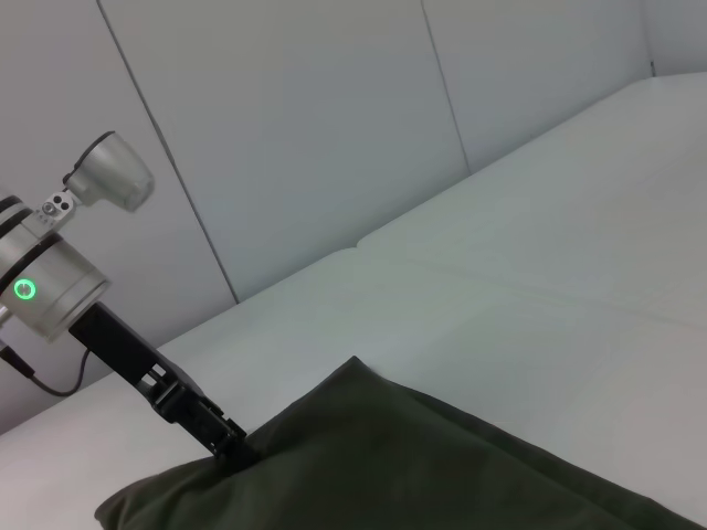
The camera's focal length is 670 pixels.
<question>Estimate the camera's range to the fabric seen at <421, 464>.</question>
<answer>41.3 centimeters</answer>
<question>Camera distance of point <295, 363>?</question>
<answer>60.5 centimeters</answer>
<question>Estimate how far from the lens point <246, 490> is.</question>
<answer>43.7 centimeters</answer>
